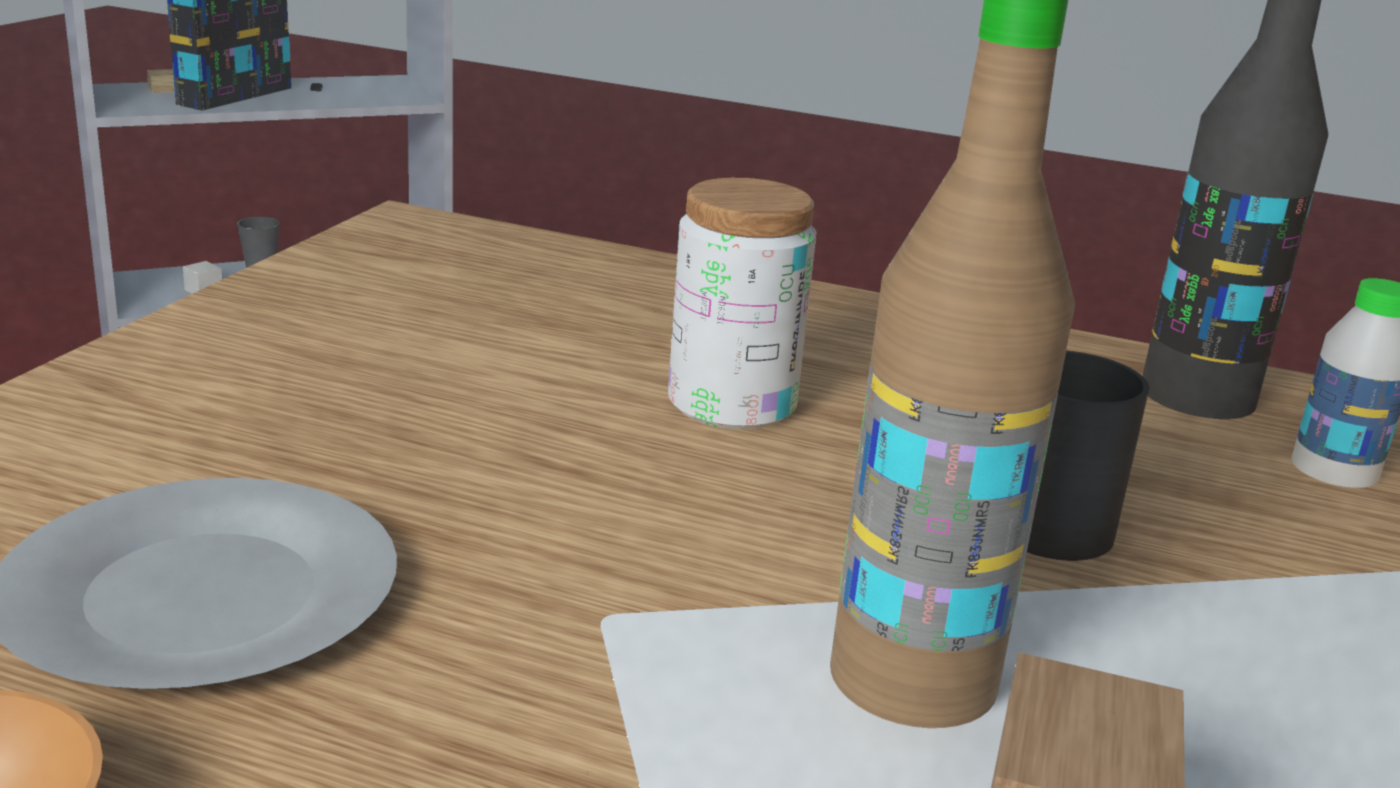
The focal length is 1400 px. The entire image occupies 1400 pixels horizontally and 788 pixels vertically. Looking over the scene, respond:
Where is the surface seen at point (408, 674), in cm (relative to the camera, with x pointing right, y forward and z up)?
(-12.6, 60.6, -12.2)

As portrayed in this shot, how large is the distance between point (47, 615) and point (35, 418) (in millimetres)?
225

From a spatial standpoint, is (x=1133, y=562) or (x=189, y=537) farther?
(x=1133, y=562)

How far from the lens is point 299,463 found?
0.771m

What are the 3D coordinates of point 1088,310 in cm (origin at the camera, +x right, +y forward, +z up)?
(96.6, 347.6, 20.8)

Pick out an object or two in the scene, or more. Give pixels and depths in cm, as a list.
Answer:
- jar [741,302]: 80.8 cm
- plate [192,582]: 65.1 cm

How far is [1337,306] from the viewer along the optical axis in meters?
3.641

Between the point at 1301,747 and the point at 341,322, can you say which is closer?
the point at 1301,747

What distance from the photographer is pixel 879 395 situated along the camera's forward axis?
22.00 inches

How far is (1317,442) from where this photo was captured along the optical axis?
2.756 feet

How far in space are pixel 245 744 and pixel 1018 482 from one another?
1.067ft

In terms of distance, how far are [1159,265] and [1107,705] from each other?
11.700 feet

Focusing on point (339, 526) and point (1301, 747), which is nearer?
point (1301, 747)

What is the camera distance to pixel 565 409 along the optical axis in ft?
2.812

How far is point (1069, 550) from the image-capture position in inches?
28.85

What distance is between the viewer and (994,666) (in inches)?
23.60

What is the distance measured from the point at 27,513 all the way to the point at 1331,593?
0.667 m

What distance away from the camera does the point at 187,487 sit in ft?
2.331
